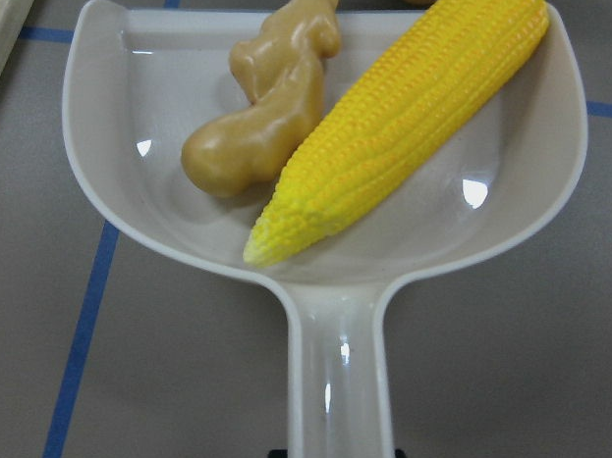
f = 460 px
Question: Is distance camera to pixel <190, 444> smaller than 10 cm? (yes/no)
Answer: No.

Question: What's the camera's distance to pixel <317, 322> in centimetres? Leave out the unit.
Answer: 15.3

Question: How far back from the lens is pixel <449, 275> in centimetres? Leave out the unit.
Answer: 27.2

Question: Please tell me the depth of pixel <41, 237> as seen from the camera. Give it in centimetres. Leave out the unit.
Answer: 27.3

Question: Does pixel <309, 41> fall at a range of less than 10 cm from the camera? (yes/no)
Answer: No.

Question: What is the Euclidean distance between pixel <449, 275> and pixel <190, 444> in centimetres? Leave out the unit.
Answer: 17.5

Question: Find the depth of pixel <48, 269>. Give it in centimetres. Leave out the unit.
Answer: 26.8

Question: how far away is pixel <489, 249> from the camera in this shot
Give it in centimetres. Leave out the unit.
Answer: 17.3

